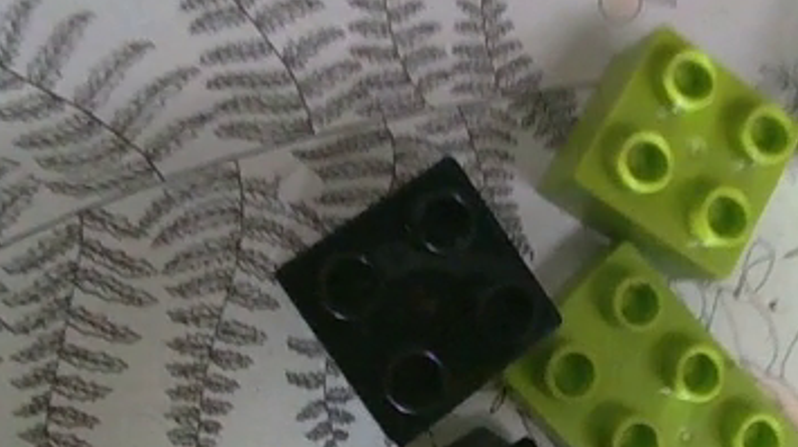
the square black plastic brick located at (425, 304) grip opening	0.03 m
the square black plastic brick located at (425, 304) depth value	0.13 m
